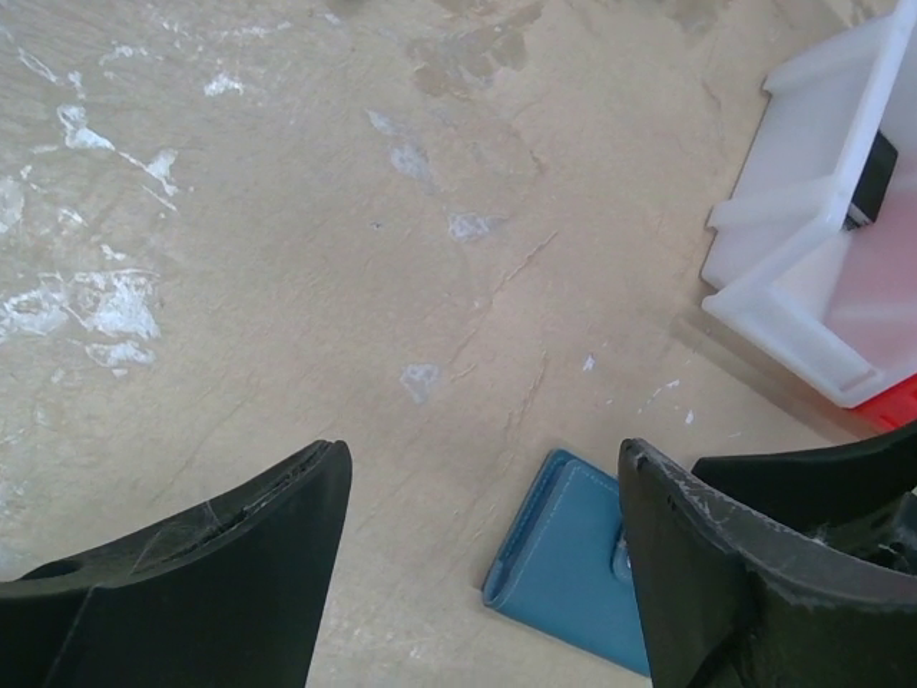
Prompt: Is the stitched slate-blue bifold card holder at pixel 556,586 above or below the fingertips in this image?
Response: below

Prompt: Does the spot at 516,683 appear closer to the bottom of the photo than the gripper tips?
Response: yes

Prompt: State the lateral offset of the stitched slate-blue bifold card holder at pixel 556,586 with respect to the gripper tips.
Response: right 3 cm

